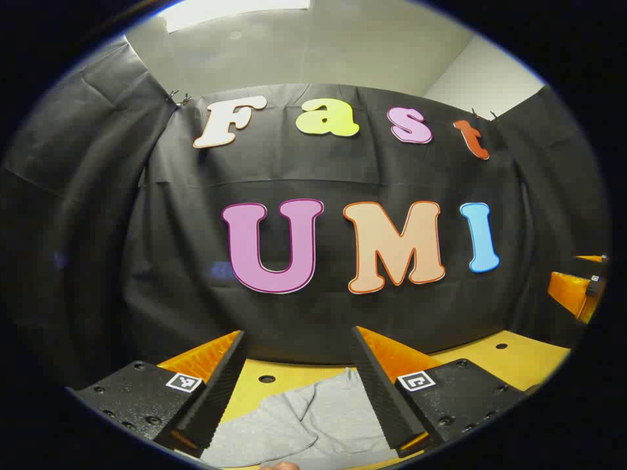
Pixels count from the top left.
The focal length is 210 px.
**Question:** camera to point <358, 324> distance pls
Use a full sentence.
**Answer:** Point <358, 324> appears at a camera distance of 579 millimeters.

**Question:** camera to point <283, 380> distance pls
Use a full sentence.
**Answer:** Point <283, 380> appears at a camera distance of 483 millimeters.

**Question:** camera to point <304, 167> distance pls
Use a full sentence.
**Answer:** Point <304, 167> appears at a camera distance of 649 millimeters.

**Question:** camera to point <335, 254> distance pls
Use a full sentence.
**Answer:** Point <335, 254> appears at a camera distance of 599 millimeters.

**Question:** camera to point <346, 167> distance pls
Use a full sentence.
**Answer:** Point <346, 167> appears at a camera distance of 651 millimeters.

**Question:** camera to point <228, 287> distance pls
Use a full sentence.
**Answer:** Point <228, 287> appears at a camera distance of 601 millimeters.

